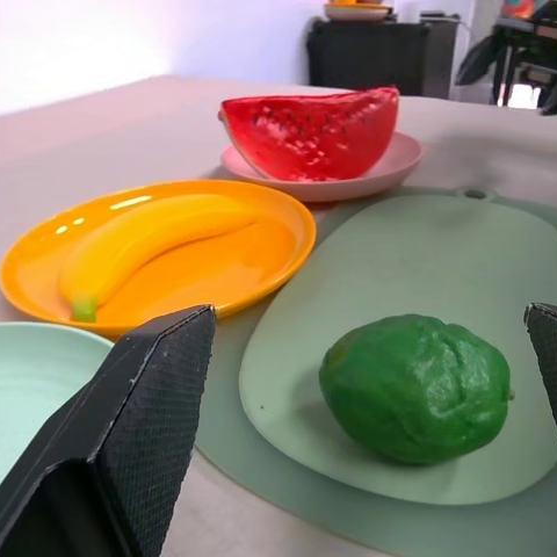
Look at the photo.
In reality, the green fruit is 0.067 m wide.
The distance between the lens and the green fruit is 0.155 m.
